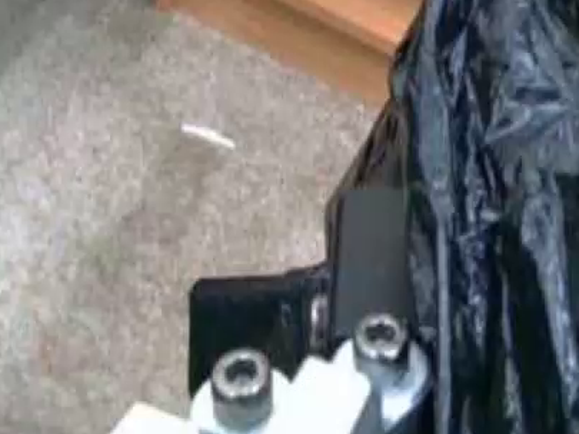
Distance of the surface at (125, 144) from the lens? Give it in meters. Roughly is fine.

0.62 m

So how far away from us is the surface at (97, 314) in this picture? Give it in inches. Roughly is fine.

20 in

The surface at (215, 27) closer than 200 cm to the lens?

Yep

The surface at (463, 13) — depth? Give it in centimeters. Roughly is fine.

12 cm

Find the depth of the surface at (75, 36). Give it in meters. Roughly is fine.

0.69 m

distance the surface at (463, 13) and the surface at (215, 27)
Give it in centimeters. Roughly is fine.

65 cm

